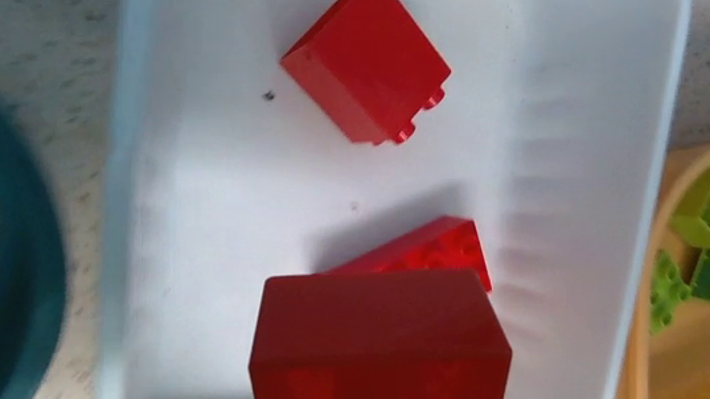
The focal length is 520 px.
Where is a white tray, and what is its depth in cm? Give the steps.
Pixel: (237, 189)
Edges: (107, 211), (651, 211)
Span in the image = 651 − 107 = 544 px
True span ≈ 17.9 cm
Distance from the camera = focal length × true span / span in the image = 520 × 17.9 / 544 = 17.1 cm
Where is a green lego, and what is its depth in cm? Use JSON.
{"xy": [708, 216], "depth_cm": 26.3}
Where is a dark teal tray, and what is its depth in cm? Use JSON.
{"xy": [8, 262], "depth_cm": 14.5}
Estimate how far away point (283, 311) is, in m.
0.069
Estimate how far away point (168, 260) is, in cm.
16.7
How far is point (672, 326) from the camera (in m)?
0.293
